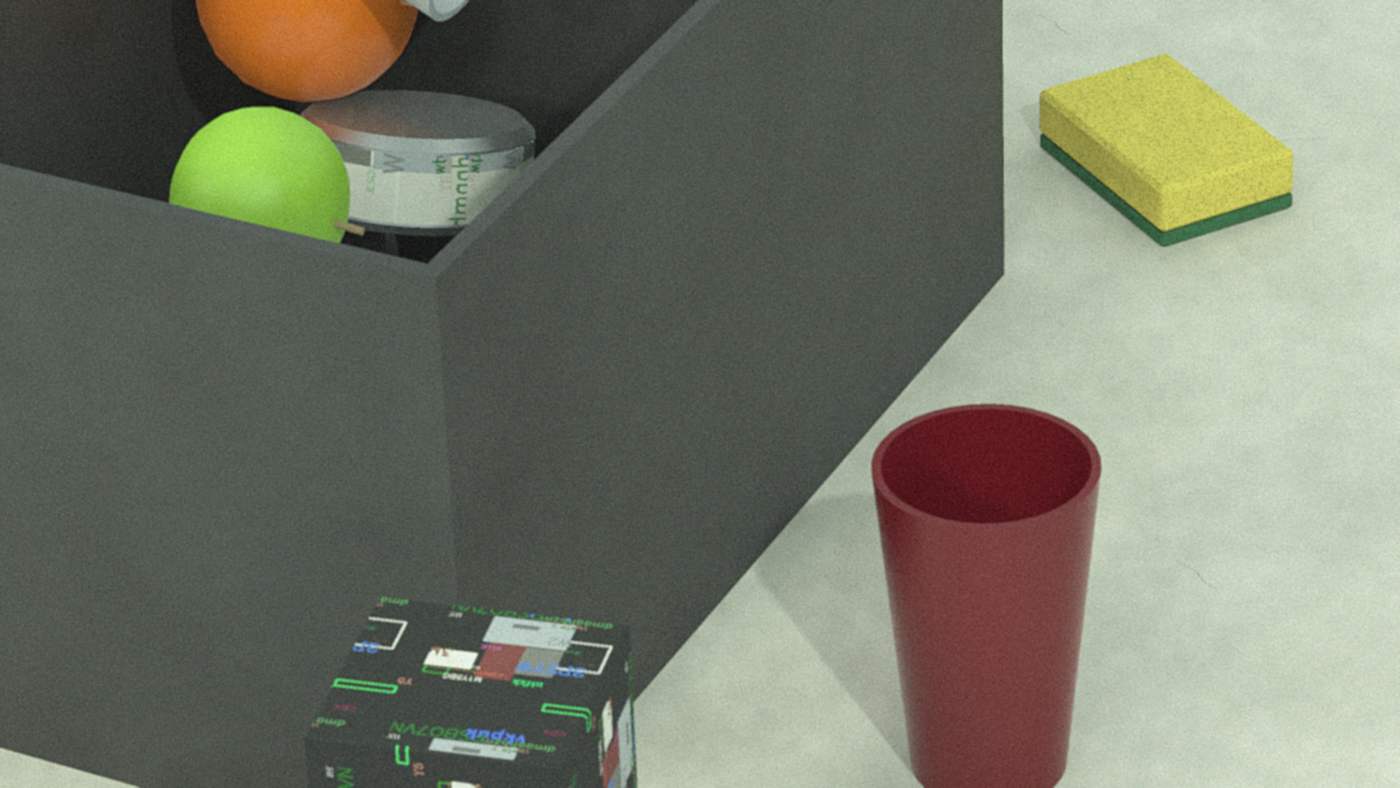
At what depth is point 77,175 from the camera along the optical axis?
2.04m

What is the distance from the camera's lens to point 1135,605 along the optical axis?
189.2 centimetres

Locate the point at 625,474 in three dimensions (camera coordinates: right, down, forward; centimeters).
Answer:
(-2.4, 2.6, 180.9)

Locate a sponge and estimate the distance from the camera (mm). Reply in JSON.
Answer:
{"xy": [1166, 149], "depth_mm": 2096}

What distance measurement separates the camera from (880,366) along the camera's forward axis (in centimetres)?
198.5

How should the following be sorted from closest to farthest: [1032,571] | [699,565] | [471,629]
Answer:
[471,629] → [1032,571] → [699,565]

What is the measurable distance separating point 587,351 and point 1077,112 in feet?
1.34

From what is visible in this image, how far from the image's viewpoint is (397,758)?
4.933 feet

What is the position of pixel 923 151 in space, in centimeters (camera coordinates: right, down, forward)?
(7.7, -8.4, 197.7)

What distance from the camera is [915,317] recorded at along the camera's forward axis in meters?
2.00

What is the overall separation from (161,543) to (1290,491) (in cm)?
41.1

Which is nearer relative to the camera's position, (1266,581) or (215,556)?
(215,556)

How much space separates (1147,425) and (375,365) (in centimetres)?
39.1

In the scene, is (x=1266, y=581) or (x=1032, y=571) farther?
(x=1266, y=581)

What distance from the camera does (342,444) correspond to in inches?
67.25

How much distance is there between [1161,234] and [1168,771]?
325mm

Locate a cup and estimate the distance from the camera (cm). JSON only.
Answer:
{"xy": [987, 587], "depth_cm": 174.4}

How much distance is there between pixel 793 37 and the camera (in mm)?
1854

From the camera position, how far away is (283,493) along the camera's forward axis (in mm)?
1730
